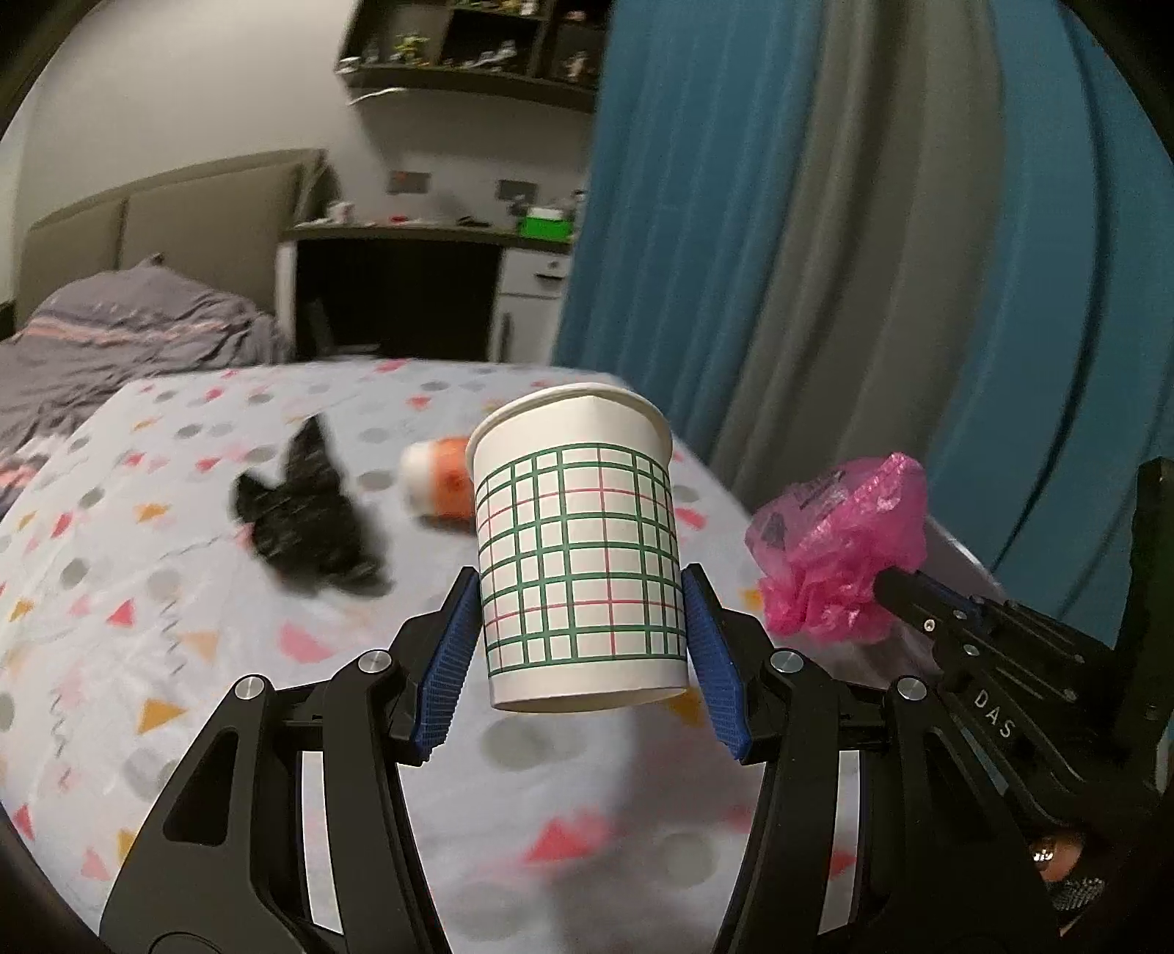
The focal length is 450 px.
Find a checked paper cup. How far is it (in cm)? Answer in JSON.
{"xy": [577, 566], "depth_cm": 10.0}
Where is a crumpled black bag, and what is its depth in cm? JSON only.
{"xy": [309, 514], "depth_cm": 23.7}
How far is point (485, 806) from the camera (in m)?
0.16
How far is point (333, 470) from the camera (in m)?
0.26
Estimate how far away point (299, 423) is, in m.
0.40
